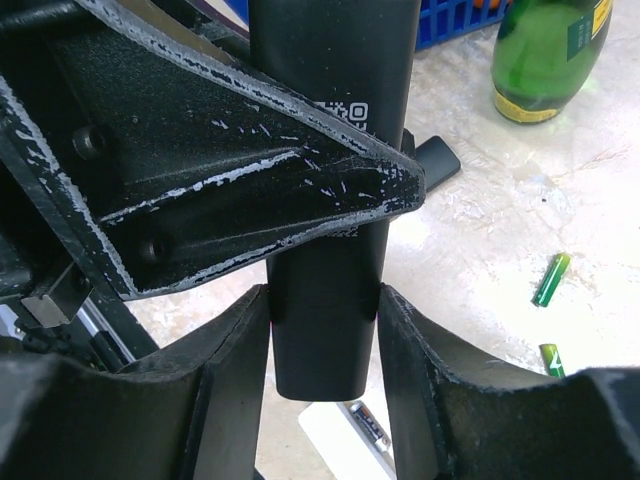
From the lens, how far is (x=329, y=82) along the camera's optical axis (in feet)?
0.305

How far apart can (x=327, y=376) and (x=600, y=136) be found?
305 millimetres

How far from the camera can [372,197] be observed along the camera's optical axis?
103mm

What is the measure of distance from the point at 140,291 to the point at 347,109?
0.068m

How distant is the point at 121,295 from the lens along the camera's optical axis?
3.76 inches

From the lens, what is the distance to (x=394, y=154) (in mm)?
98

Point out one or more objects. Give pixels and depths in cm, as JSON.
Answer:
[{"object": "remote control", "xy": [330, 299], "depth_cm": 13.5}]

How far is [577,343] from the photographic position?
0.959 feet

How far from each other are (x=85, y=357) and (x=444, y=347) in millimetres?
439

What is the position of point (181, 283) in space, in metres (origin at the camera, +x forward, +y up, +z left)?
(0.098, -0.009, 0.037)

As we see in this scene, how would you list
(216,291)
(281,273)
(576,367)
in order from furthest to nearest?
(216,291) → (576,367) → (281,273)

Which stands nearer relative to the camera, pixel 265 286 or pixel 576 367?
pixel 265 286

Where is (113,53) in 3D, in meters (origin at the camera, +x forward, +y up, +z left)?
(0.078, 0.039, 0.043)

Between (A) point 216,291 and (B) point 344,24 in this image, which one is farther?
(A) point 216,291

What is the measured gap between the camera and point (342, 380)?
0.158 m

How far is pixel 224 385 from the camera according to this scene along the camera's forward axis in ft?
0.266

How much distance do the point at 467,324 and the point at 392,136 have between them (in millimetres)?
252

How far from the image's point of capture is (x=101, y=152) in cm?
8.6
